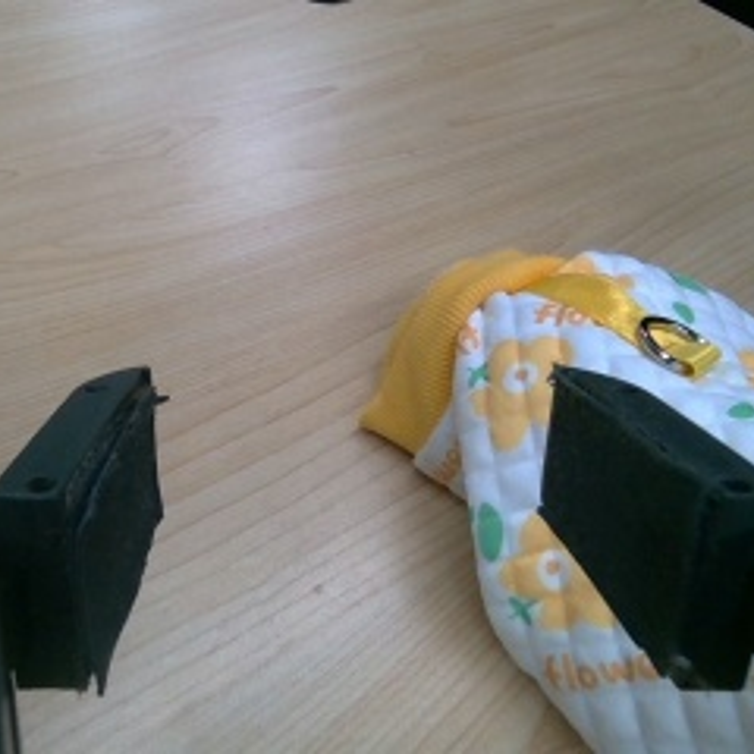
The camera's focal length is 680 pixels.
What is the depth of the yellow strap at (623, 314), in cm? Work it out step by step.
Real span ≈ 4.8 cm
Edge pixels: (553, 276), (713, 363)
Span in the image = √((713 - 553)² + (363 - 276)²) = 182 px
Depth = focal length × real span / span in the image = 680 × 4.8 / 182 = 17.9 cm
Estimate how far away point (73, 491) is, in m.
0.070
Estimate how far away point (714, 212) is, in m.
0.326
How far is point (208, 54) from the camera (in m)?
0.367
